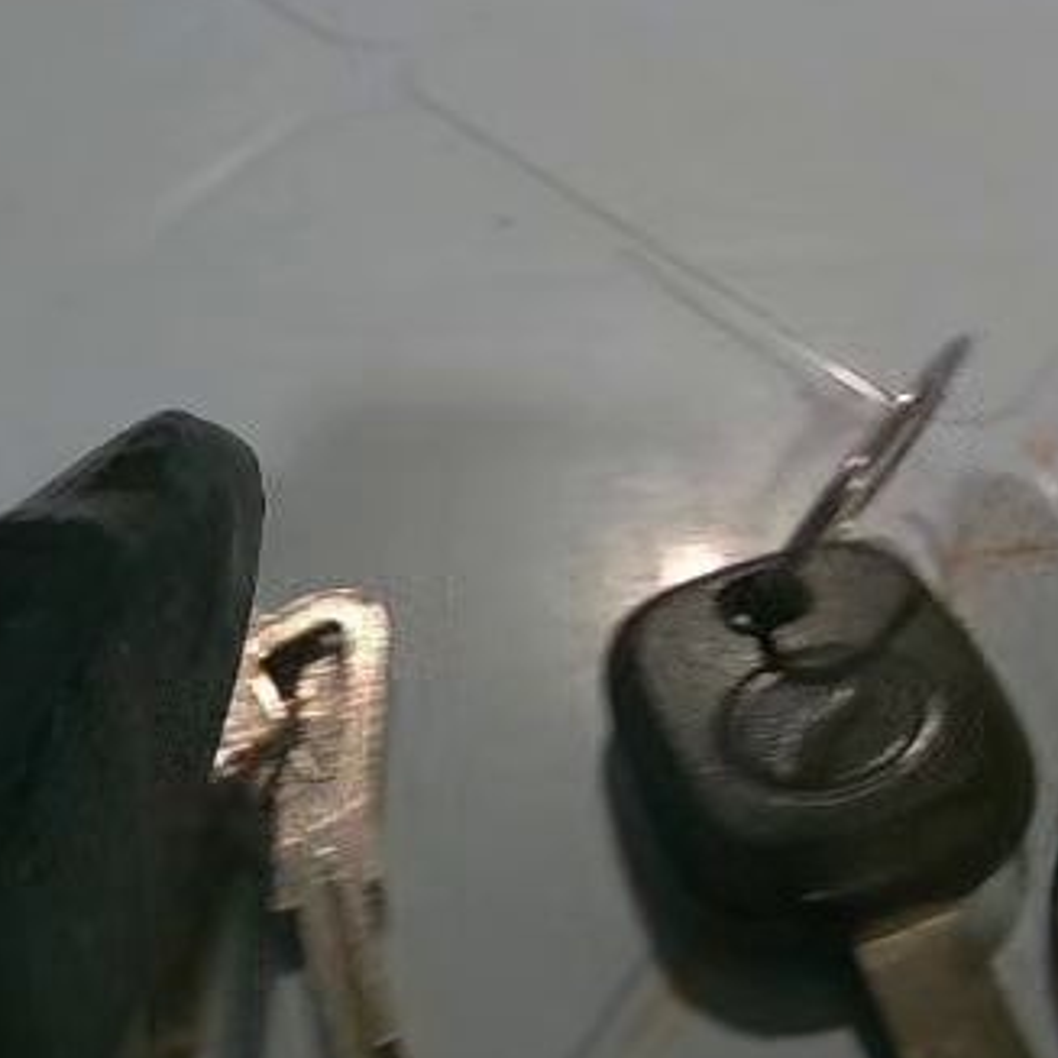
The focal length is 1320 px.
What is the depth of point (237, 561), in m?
0.094
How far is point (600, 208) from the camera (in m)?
0.163
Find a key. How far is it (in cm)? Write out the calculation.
Pixel: (823, 745)
Edges: (651, 825), (1031, 764)
Apparent span = √((1031 - 651)² + (825 - 764)²) = 385 px
Physical span ≈ 3.0 cm
Depth = focal length · physical span / apparent span = 1320 · 3.0 / 385 = 10.3 cm
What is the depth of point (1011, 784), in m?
0.101
